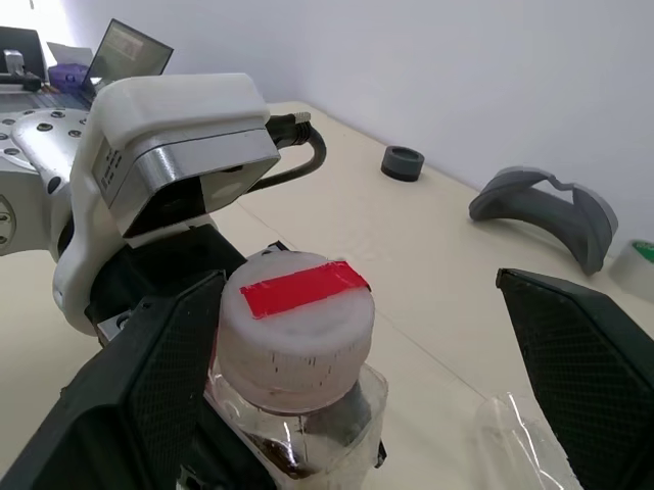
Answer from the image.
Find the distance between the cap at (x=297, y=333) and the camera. 93 millimeters
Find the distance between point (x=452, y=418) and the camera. 292 millimeters
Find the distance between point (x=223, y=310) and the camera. 99 millimeters
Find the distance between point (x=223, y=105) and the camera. 106 millimeters
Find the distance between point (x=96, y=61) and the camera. 1077 millimeters
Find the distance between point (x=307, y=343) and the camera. 91 millimeters
